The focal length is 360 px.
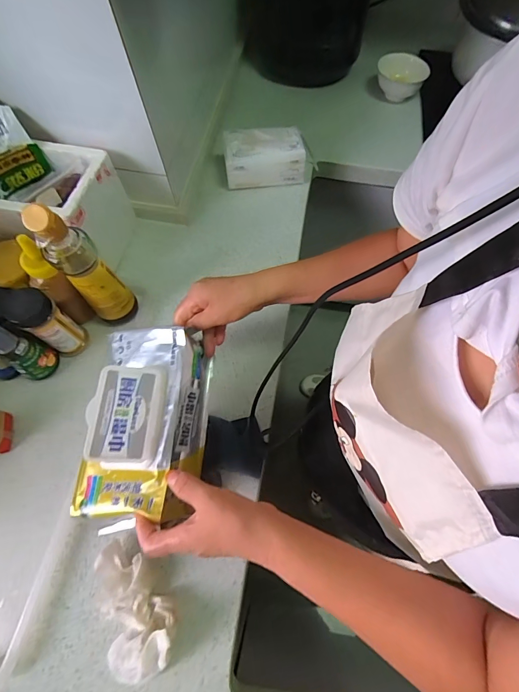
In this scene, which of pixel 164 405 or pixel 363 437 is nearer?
pixel 363 437

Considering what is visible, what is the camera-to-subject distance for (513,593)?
8.20 inches

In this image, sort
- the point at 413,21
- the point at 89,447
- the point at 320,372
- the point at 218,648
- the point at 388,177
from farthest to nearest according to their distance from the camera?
1. the point at 320,372
2. the point at 413,21
3. the point at 388,177
4. the point at 218,648
5. the point at 89,447

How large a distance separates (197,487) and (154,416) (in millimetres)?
105

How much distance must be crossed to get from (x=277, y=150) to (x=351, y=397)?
1.939 feet

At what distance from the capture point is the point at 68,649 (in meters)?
0.476

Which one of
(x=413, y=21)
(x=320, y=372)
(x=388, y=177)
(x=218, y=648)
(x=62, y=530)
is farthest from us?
(x=320, y=372)

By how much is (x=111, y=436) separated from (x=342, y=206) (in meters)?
0.846

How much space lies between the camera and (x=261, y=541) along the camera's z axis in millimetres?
313

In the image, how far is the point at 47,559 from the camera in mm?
512

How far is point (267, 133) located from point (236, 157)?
0.090 meters

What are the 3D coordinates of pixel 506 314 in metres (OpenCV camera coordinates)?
(0.142, -0.018, 0.194)

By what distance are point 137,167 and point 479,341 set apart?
0.618 m

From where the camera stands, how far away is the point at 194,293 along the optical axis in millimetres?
430

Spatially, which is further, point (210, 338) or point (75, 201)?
point (75, 201)

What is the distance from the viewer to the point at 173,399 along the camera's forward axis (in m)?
0.416

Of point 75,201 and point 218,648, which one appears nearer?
point 218,648

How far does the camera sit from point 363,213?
0.990m

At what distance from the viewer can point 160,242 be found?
2.334 ft

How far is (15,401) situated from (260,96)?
89.4cm

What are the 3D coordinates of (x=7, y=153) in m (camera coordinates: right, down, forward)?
(-0.386, -0.300, 0.565)

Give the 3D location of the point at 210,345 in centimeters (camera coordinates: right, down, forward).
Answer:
(-6.1, -0.3, 47.1)

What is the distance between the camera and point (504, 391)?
7.20 inches
